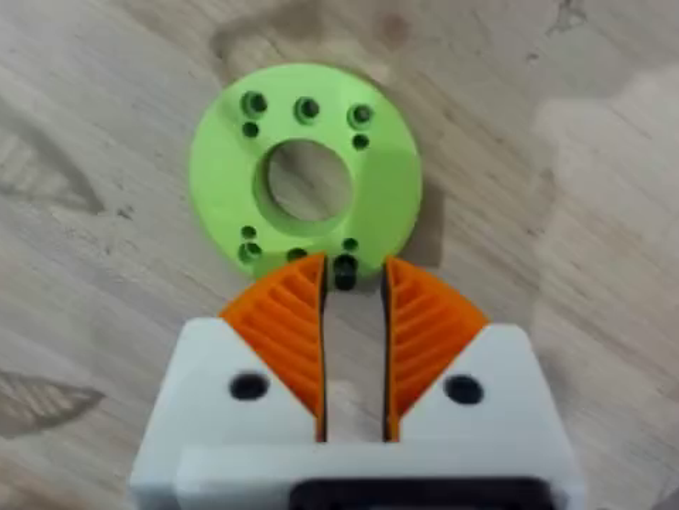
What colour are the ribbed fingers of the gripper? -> The ribbed fingers of the gripper are orange.
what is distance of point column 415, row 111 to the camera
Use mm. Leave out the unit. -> 201
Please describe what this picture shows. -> The picture shows a gripper positioned beside a round, lime-green piece with a large central hole and several smaller holes, resting on a surface with a wood-like pattern.
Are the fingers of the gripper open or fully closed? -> Partly open, with a gap
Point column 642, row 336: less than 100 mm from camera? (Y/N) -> N
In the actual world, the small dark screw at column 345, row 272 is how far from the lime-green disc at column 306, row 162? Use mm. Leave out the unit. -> 48
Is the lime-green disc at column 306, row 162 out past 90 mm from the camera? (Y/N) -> Y
